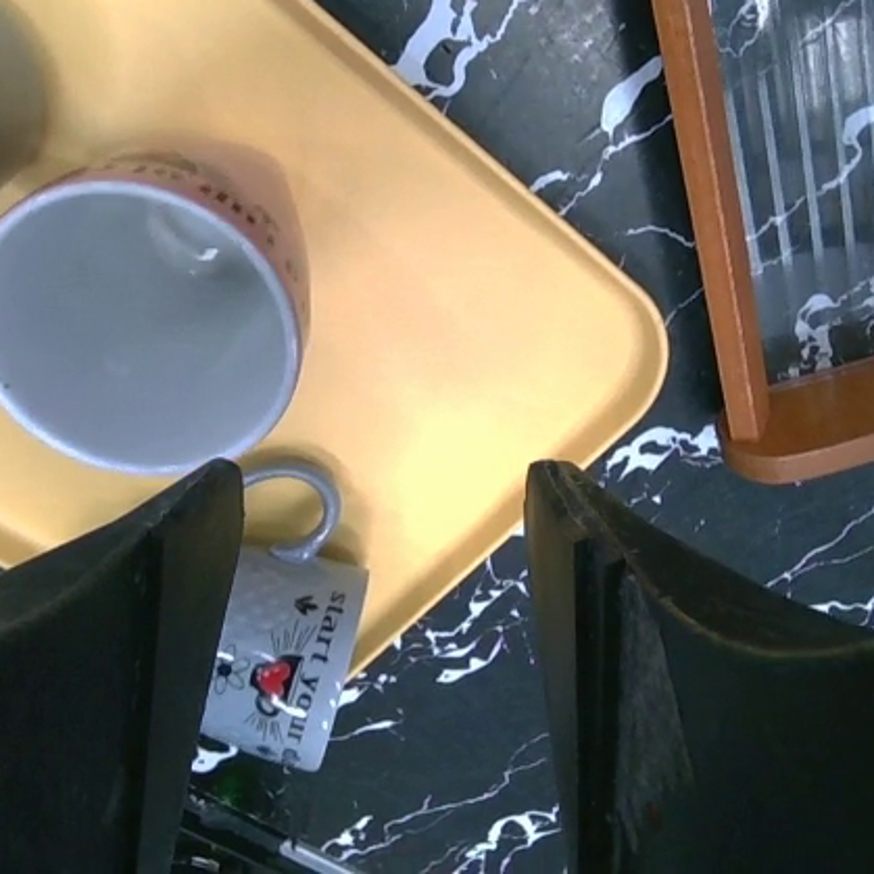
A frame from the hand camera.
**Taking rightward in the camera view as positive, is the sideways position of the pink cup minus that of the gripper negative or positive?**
negative

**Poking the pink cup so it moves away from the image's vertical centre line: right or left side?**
right

